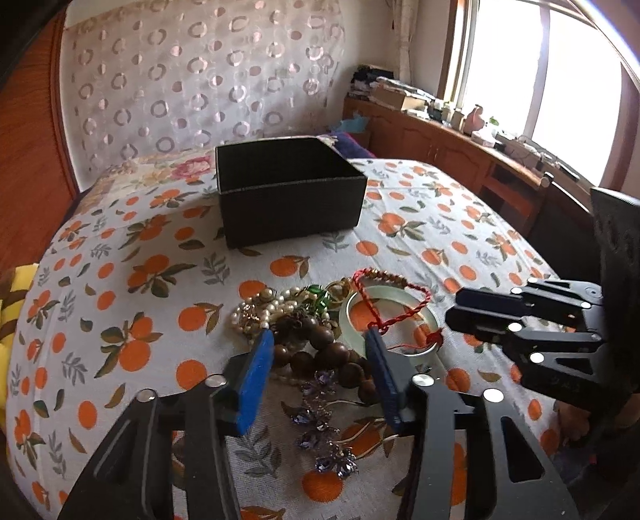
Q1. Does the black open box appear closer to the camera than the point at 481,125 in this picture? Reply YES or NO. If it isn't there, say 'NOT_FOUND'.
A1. YES

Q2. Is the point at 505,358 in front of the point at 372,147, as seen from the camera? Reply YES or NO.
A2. YES

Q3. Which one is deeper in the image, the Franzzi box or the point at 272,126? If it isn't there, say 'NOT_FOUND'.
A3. NOT_FOUND

